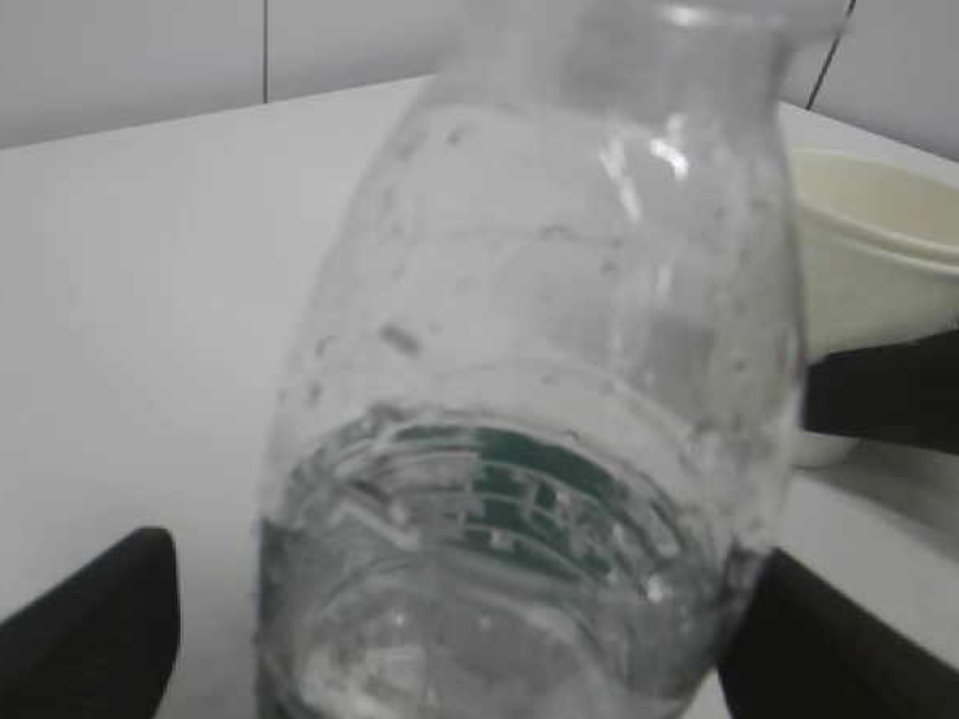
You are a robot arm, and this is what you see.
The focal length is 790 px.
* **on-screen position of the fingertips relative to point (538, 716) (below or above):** Above
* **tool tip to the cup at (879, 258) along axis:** 4.7 inches
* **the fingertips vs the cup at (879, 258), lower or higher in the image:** Lower
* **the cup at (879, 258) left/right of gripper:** Right
